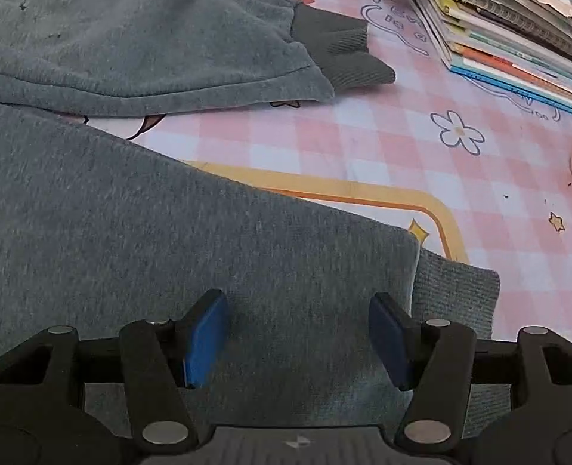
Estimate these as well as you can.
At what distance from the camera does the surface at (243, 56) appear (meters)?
0.240m or so.

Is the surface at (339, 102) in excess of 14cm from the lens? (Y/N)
Y

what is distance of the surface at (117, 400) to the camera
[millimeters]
Around 128mm.

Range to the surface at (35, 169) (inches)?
Maybe 6.3in.

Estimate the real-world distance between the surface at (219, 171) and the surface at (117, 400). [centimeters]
Just about 11.8cm.

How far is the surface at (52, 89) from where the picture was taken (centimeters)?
I'd say 19.5cm.

